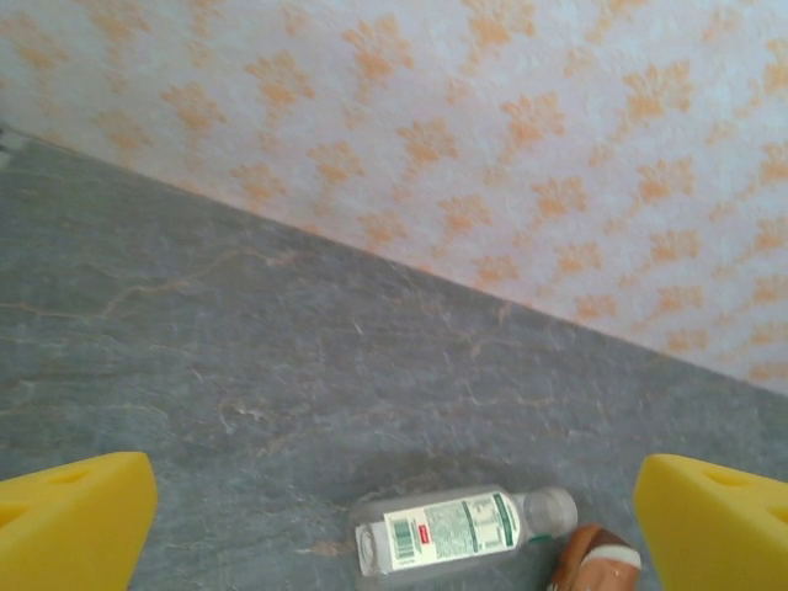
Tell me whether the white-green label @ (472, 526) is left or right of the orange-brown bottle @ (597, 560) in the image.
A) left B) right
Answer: A) left
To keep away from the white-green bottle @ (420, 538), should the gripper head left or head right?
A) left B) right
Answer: A) left
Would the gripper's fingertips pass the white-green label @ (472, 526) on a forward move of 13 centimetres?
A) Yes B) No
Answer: B) No
